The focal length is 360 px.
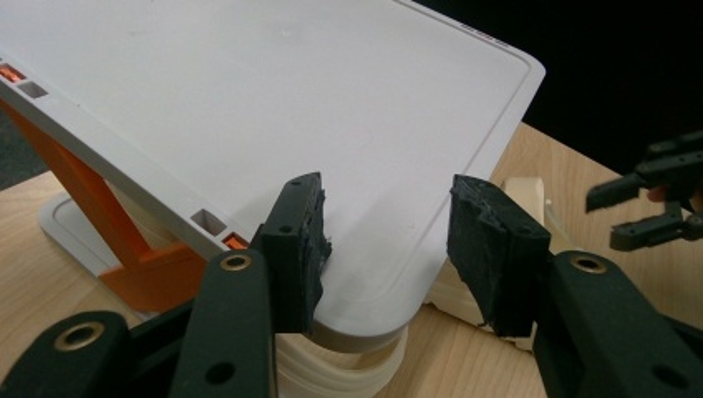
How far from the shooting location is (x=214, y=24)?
0.184 metres

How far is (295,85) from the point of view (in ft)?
0.540

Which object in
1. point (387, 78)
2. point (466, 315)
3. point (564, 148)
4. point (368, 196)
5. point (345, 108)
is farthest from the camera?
point (564, 148)

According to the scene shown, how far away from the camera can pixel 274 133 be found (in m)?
0.140

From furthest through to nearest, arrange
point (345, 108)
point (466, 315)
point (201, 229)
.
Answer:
point (466, 315) > point (345, 108) > point (201, 229)

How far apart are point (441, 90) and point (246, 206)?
0.125 metres

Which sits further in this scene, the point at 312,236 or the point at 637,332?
the point at 312,236

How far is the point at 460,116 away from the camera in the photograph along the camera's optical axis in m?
0.174

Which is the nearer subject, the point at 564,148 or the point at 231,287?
the point at 231,287

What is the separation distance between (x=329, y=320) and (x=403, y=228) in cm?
4.3

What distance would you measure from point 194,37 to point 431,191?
0.135 metres

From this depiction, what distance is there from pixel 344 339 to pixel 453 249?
0.036 m

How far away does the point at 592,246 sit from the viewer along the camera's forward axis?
38.9 cm

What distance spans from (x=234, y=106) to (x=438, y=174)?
0.086 m

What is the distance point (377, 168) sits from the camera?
0.456 feet

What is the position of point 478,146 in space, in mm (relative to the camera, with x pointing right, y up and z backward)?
(56, 23, -160)

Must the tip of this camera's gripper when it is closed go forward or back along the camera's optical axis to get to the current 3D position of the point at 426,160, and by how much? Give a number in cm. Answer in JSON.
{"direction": "forward", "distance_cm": 3.6}

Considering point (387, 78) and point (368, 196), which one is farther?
point (387, 78)

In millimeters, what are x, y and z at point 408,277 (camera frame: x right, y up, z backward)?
(17, -23, -105)

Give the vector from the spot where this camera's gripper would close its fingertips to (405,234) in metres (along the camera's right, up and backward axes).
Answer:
(0.008, -0.010, -0.008)

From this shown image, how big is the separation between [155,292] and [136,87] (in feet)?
0.312

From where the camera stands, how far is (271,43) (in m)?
0.183

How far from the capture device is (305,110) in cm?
15.4

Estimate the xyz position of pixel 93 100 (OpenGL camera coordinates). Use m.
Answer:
(-0.095, 0.036, -0.131)

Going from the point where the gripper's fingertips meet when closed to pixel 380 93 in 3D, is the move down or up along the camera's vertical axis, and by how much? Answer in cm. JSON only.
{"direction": "up", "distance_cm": 5.3}

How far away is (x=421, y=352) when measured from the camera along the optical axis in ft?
0.886

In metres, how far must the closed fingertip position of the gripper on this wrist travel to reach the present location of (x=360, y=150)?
0.039
